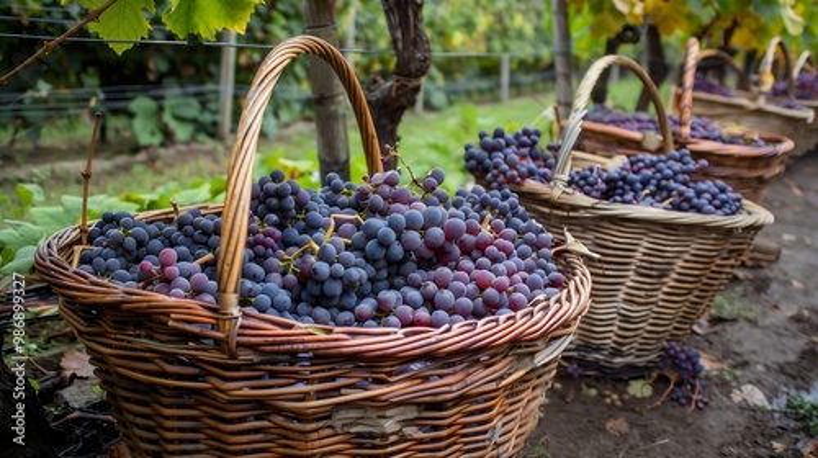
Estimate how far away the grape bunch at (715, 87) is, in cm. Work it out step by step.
Edge pixels: (693, 88), (734, 95)
Actual size ≈ 30.5 cm
Apparent size = √((734 - 693)² + (95 - 88)²) = 42 px
Focal length ≈ 660 px
Depth = focal length × actual size / apparent size = 660 × 30.5 / 42 = 479.3 cm
